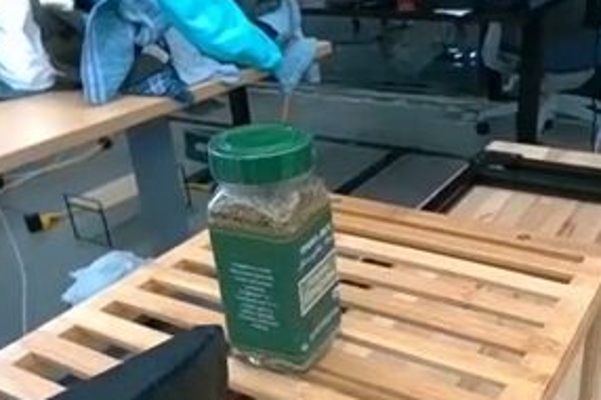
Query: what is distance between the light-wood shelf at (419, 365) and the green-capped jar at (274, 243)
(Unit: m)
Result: approx. 0.095 metres
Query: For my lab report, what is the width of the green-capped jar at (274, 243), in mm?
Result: approx. 55 millimetres
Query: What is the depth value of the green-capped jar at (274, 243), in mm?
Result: approx. 286 millimetres
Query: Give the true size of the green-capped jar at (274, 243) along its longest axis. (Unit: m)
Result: approx. 0.111 metres
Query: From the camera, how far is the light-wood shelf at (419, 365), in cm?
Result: approx. 32.6 centimetres
